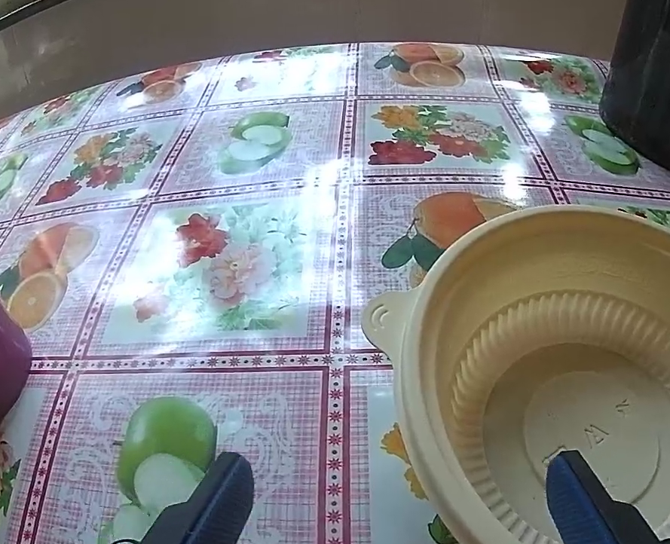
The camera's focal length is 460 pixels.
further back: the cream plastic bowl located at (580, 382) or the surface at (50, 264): The surface at (50, 264).
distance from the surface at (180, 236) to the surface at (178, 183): 2.2 inches.
